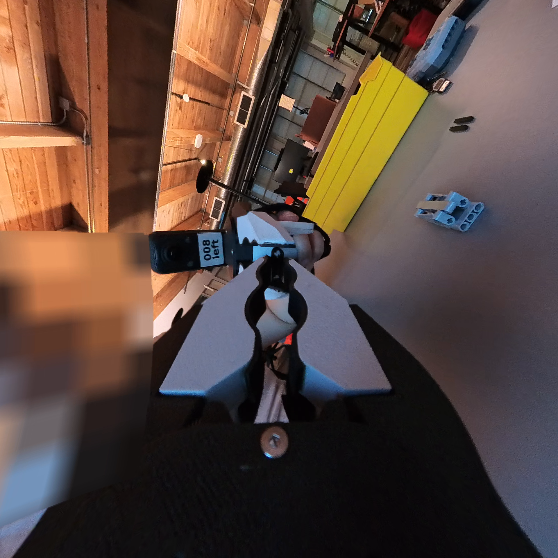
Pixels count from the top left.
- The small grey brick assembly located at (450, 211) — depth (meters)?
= 0.183
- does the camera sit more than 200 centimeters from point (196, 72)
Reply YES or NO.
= YES
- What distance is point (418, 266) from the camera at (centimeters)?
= 22.6
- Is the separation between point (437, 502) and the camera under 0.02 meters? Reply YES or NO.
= NO
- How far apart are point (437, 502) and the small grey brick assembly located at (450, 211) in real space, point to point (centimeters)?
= 19.9
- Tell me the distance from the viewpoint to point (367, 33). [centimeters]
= 404.7
